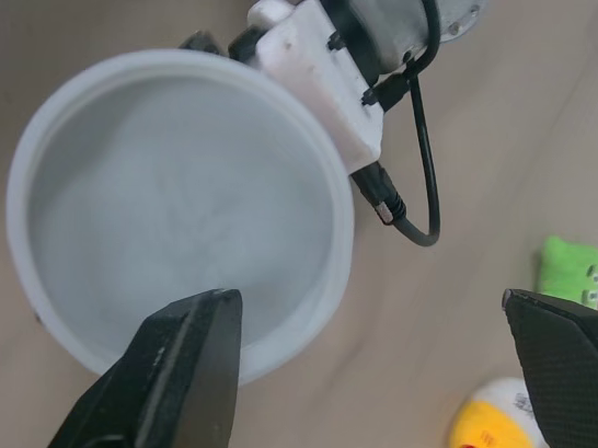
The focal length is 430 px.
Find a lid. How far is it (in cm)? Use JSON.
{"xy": [177, 208], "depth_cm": 10.0}
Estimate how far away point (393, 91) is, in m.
0.193
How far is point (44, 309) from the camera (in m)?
0.082
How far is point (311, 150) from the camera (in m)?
0.097
